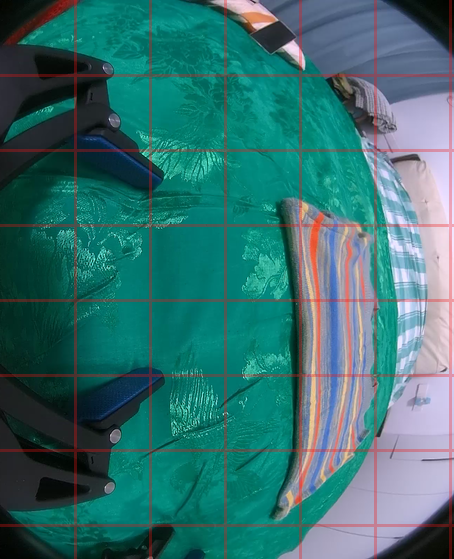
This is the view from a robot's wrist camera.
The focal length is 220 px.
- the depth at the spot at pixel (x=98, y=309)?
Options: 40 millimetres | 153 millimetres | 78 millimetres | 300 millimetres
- 78 millimetres
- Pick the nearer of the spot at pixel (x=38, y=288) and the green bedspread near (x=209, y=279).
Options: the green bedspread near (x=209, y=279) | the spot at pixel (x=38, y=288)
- the spot at pixel (x=38, y=288)
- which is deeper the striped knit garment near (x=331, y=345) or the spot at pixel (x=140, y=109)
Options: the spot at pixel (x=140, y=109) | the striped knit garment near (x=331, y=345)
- the striped knit garment near (x=331, y=345)
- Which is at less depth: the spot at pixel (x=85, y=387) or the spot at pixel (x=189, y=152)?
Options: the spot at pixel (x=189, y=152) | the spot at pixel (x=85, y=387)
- the spot at pixel (x=85, y=387)
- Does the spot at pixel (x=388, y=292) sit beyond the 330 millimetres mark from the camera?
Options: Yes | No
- Yes
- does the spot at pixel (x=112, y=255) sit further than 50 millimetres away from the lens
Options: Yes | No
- Yes
